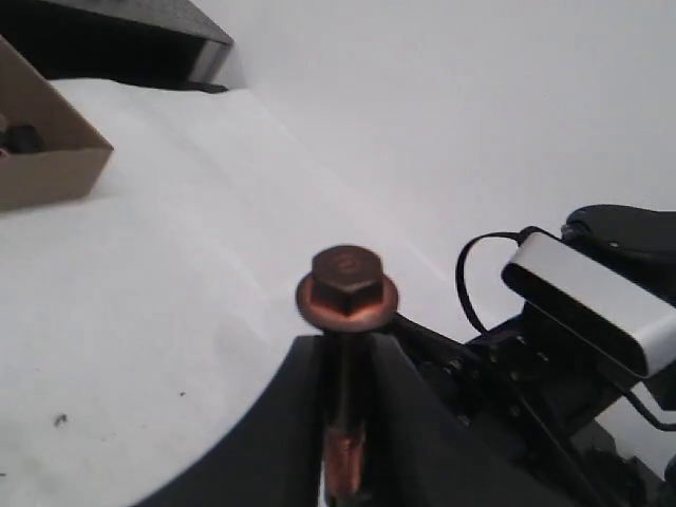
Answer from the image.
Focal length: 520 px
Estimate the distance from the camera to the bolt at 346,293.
3.6 in
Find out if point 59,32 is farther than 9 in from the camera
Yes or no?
yes
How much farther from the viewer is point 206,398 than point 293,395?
9.8 in
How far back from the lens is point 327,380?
4.1 in
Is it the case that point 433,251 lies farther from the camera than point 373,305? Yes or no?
yes
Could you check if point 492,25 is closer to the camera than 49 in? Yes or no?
yes
